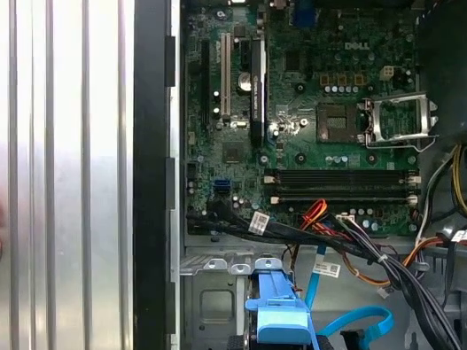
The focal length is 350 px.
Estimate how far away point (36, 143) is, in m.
0.384
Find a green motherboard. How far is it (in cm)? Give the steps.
Pixel: (348, 58)
Edges: (299, 222), (302, 28)
Size in the image = √((302 - 299)² + (222 - 28)²) = 194 px
Real size ≈ 20.8 cm
Depth = focal length · real size / size in the image = 350 · 20.8 / 194 = 37.5 cm
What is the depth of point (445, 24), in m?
0.334
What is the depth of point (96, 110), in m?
0.387
